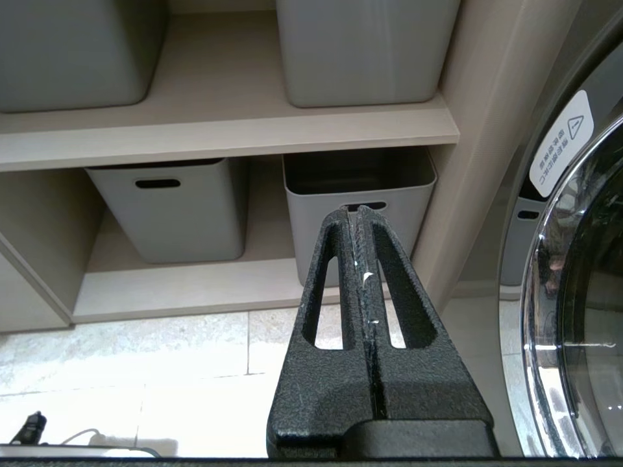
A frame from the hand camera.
Give me the depth of pixel <222, 90>. Reply in plain English.
Along the camera's viewing axis, pixel <222, 90> is 66.0 cm out.
depth of pixel <613, 437>
Reply in plain English.
From where the picture was taken, pixel <613, 437> is about 37.9 cm away.
Is pixel <139, 51> located more distant from the camera compared to pixel <219, 347>?
no
